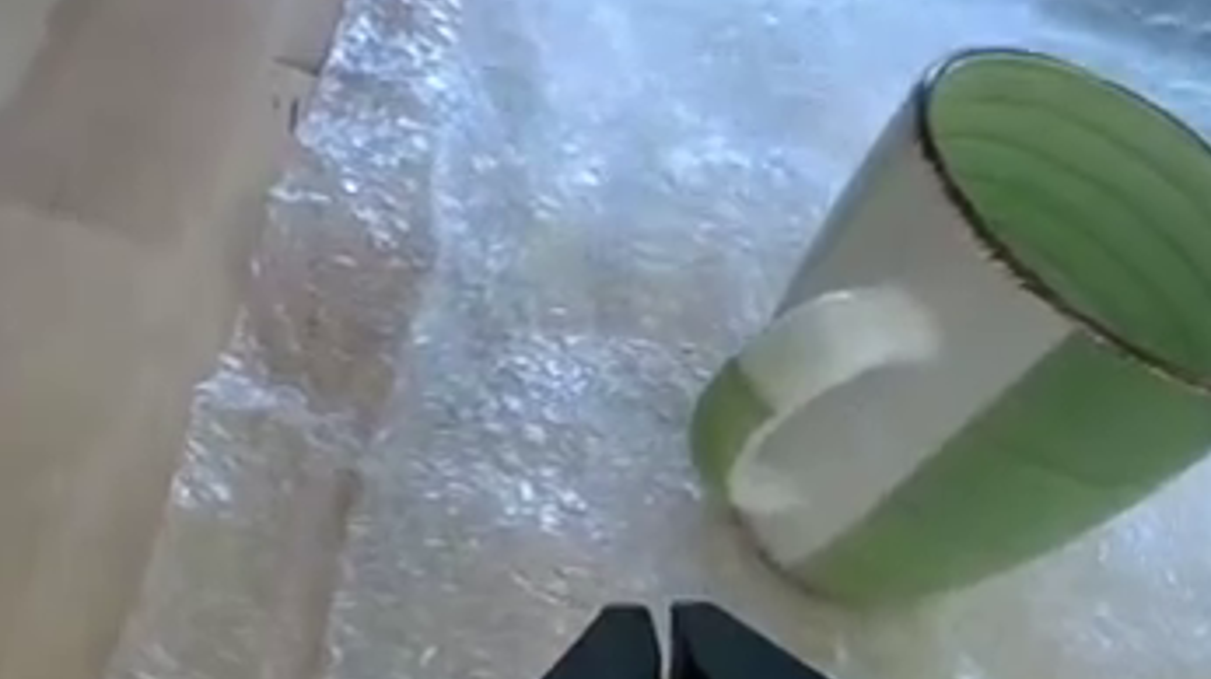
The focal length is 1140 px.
> Edge to edge, how wide is the green-lined mug in mm? Digits only.
75
> Tell me the actual length of the green-lined mug. I need it in mm. Digits only.
116
> I want to know how far the green-lined mug is from the camera. I need it in mm. Digits only.
181
